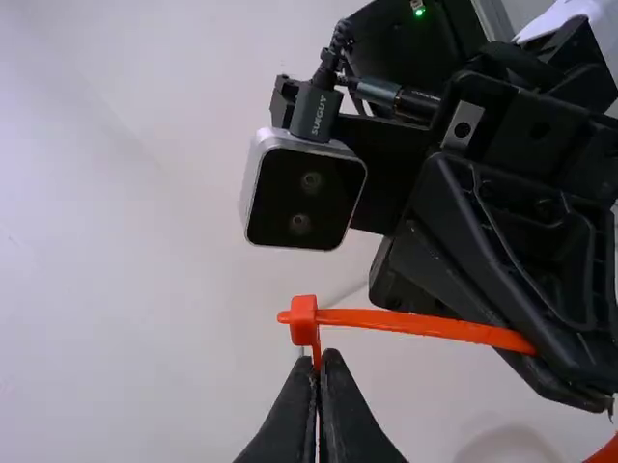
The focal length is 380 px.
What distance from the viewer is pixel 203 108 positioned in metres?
0.841

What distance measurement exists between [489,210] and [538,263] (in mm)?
34

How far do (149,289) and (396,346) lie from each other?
500 millimetres

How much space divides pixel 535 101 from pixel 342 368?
0.386ft

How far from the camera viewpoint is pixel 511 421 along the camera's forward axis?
1.767ft

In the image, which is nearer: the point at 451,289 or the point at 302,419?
the point at 302,419

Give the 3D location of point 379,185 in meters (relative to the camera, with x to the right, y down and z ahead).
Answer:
(0.027, -0.021, 0.163)

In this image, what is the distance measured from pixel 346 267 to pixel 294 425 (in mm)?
981

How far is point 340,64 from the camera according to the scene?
0.442 feet

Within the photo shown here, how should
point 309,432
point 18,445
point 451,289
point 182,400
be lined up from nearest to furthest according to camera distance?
point 309,432
point 451,289
point 18,445
point 182,400

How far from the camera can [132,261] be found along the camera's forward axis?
0.618 m

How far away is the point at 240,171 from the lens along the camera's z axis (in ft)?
2.974

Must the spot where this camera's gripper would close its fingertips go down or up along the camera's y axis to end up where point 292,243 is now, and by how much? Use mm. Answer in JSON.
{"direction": "up", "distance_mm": 31}

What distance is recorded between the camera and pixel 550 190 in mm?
130

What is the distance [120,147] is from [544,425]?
0.896 meters

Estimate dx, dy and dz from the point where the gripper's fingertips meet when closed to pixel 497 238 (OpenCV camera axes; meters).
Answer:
(0.051, -0.033, 0.013)

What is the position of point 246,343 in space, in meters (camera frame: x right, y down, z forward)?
(-0.146, 0.225, 0.779)

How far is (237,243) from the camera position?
0.980m

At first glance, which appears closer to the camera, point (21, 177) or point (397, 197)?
point (397, 197)

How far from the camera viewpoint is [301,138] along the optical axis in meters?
0.142

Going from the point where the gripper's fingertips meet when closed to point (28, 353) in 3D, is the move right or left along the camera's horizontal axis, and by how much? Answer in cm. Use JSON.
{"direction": "left", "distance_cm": 30.6}

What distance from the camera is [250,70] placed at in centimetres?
81.8

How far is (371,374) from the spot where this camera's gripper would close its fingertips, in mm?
735

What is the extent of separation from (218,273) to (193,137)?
31.8 centimetres

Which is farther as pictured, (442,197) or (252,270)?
(252,270)

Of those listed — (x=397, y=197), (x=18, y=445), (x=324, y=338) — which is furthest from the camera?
(x=324, y=338)

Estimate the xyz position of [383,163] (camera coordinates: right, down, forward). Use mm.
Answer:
(28, -30, 159)
